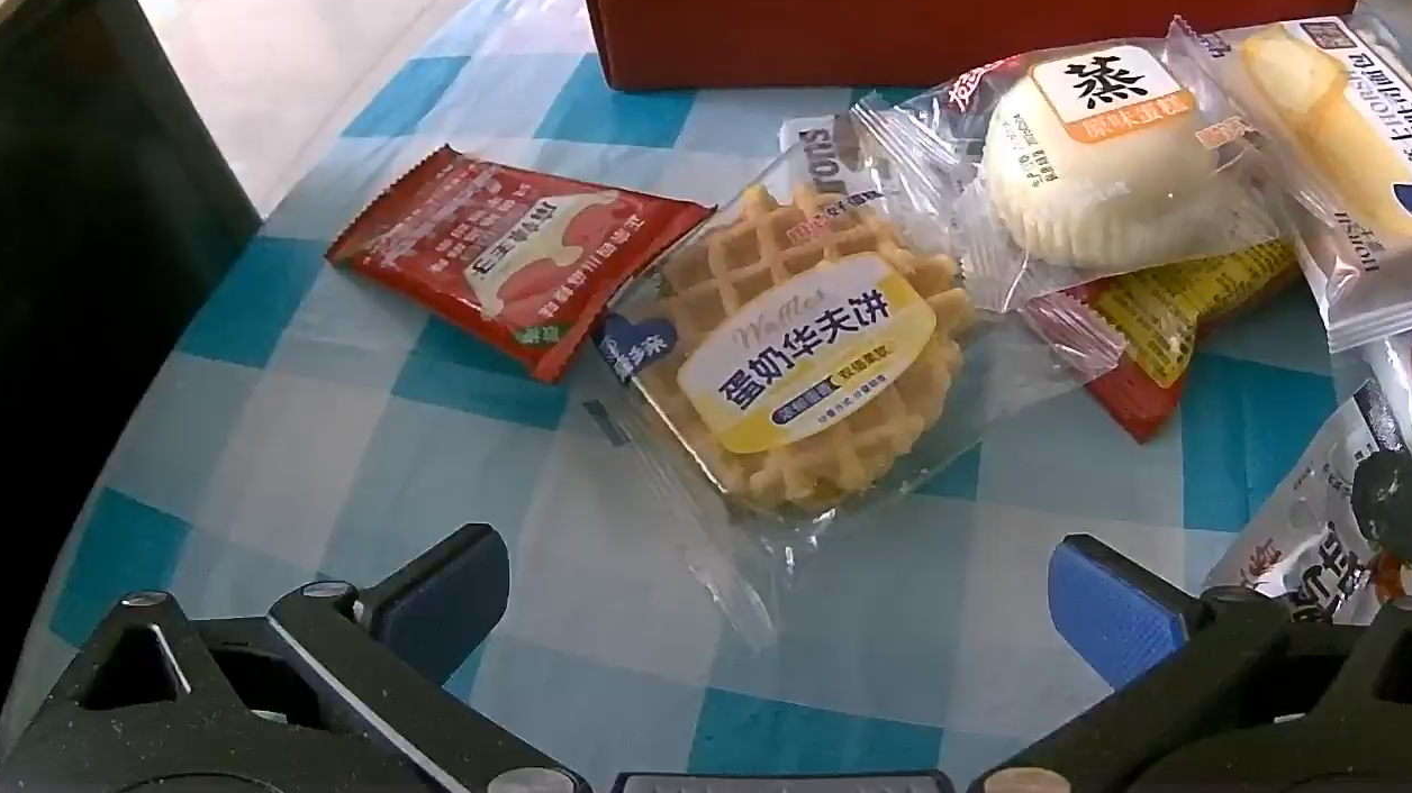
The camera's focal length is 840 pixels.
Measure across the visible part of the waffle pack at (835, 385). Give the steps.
True span: about 8.3 cm
Endpoints: (702, 221), (918, 487)
Apparent span = sqrt((918 - 702)^2 + (487 - 221)^2) = 343 px
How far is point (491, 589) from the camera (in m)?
0.127
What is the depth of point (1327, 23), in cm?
23.4
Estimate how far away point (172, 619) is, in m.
0.075
